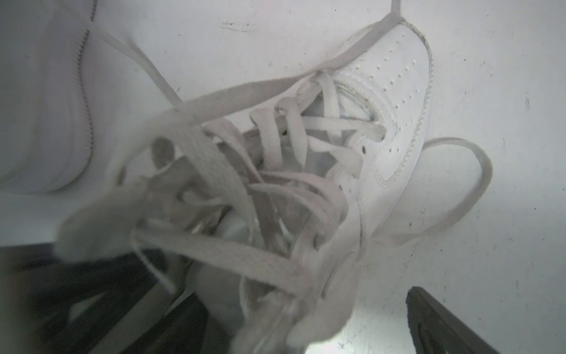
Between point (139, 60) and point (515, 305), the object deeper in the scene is point (139, 60).
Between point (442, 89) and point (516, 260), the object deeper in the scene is point (442, 89).
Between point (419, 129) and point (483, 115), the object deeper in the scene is point (483, 115).
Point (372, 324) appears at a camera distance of 0.15 meters.
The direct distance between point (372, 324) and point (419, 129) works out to 0.14 meters.
